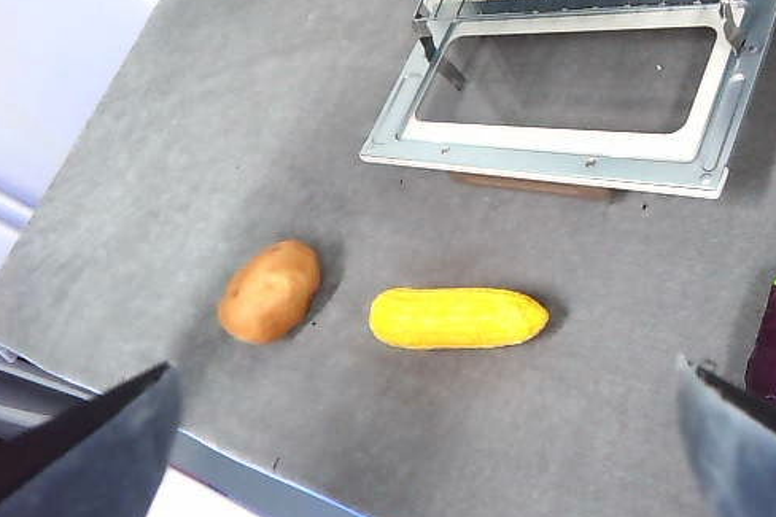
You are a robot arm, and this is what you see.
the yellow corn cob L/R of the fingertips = Left.
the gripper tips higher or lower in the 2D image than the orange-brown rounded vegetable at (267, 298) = Lower.
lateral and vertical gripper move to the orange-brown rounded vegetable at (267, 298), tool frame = Left by 13.1 cm, down by 17.2 cm.
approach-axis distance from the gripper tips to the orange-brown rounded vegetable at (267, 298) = 39.1 cm.
